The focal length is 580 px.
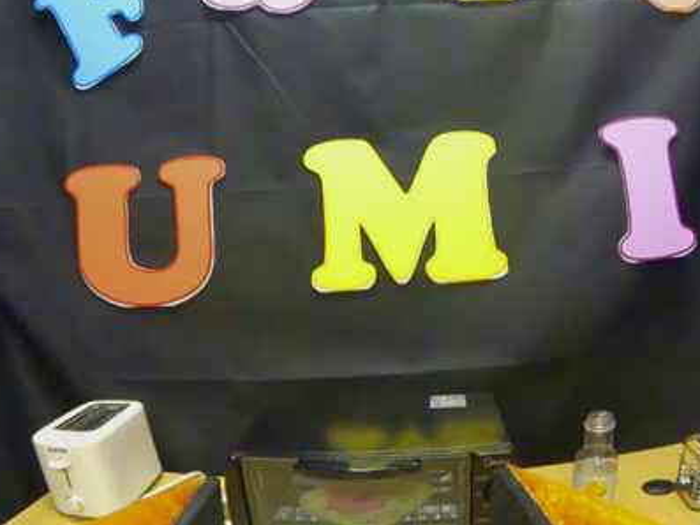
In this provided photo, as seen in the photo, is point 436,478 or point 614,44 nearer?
point 436,478

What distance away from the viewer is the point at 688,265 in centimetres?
91.4

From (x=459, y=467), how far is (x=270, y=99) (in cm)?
76.0

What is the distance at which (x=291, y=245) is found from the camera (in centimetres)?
97.7

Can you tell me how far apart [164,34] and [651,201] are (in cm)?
98.6

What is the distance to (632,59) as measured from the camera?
90.3cm

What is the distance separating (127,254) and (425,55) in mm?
679

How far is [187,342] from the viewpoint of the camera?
3.190ft

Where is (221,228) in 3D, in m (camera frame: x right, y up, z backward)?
(-0.229, 0.068, -0.978)

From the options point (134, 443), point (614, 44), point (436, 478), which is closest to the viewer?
point (436, 478)

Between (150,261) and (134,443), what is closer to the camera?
(134,443)

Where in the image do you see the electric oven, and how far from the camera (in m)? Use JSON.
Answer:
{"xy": [367, 492], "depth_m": 0.602}

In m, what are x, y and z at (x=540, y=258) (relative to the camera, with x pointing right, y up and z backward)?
(0.334, 0.007, -0.946)

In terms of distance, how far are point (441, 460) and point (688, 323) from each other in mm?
648

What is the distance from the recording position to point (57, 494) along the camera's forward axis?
0.684 metres

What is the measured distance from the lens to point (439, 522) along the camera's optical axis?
0.592 meters

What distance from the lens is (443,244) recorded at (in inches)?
37.89

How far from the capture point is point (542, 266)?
946mm
